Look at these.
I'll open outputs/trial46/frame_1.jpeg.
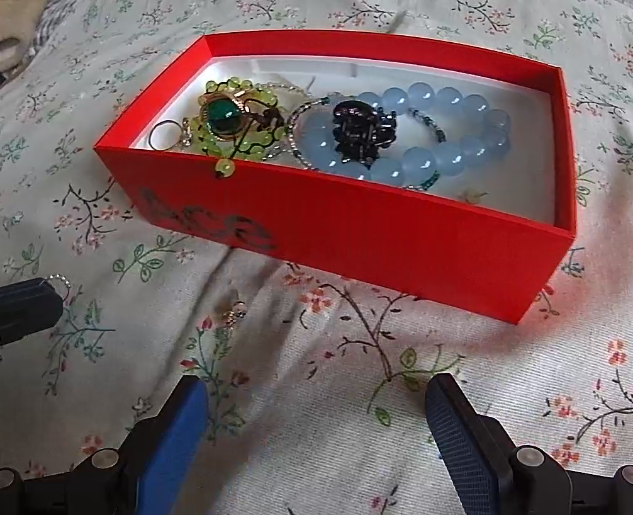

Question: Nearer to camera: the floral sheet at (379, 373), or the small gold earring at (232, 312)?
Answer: floral sheet

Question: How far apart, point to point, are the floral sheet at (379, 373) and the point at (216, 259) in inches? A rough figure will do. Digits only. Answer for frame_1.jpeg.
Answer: 3

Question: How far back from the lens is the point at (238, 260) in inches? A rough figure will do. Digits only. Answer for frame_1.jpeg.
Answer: 7

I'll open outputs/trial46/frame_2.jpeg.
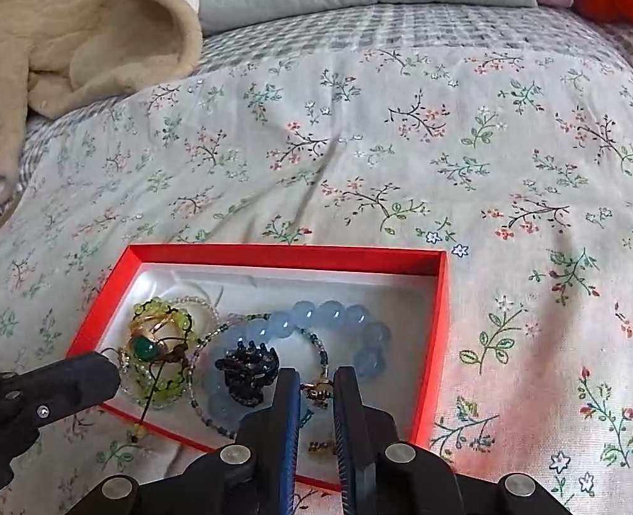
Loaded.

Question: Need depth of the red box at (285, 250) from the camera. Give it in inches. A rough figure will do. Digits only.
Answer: 7

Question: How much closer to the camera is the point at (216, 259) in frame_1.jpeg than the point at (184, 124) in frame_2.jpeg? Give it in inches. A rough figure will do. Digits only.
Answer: 10

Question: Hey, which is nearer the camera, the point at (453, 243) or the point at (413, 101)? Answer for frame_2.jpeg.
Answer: point at (453, 243)

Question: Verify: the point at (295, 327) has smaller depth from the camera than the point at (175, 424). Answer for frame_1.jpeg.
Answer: Nope

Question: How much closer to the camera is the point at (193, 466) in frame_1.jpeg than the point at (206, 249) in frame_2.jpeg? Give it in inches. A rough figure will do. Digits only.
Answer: 3

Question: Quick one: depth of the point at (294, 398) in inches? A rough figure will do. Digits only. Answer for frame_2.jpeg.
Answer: 4

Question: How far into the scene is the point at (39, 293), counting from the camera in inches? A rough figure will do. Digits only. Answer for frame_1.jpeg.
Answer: 5

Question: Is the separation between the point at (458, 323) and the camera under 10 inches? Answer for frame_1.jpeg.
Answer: Yep

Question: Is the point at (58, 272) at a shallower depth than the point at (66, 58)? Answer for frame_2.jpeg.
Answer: Yep

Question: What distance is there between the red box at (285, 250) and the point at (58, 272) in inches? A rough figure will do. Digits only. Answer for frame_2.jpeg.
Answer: 10

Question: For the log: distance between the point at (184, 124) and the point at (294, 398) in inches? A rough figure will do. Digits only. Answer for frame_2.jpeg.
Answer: 16

